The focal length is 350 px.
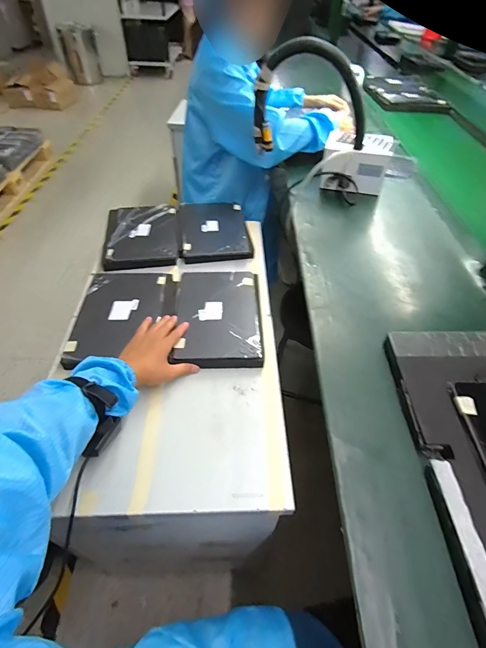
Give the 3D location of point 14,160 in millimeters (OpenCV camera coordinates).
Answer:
(-1326, -951, 2029)

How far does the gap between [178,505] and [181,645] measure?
0.16 meters

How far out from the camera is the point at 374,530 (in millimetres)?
392

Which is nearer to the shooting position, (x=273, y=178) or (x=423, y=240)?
(x=423, y=240)

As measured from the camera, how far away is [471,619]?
335mm

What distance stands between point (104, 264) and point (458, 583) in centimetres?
83.7

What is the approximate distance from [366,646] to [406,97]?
1.67 meters

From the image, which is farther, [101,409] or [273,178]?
[273,178]

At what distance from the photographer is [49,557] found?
0.93 meters

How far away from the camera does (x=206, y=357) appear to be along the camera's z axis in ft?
2.19

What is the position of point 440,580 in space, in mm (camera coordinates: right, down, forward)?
(202, 261, 356)

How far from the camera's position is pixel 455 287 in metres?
0.69

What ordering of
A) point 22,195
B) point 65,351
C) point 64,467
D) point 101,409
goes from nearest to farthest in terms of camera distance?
1. point 64,467
2. point 101,409
3. point 65,351
4. point 22,195

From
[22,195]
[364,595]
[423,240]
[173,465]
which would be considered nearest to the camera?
[364,595]

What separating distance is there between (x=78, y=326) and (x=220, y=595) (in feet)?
2.55

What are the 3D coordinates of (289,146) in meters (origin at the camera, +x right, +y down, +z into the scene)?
(0.126, -0.487, 0.956)

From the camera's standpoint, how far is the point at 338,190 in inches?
35.27

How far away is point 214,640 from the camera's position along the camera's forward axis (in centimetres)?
46.5

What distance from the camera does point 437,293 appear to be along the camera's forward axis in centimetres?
71.5

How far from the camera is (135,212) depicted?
38.55 inches

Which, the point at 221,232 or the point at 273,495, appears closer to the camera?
the point at 273,495

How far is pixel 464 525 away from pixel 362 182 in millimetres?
763

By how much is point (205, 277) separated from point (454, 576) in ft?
2.17
